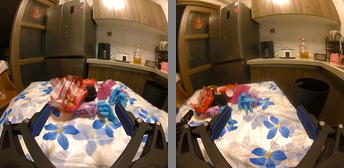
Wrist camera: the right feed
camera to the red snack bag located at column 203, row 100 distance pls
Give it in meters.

roughly 0.30 meters

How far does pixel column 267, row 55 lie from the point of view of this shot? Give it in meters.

roughly 1.22 meters

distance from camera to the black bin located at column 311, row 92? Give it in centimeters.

roughly 30 centimeters

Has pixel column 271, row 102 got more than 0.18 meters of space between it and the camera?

yes

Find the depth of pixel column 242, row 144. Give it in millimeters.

roughly 199 millimeters

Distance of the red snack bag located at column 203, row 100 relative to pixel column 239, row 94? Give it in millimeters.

roughly 191 millimeters

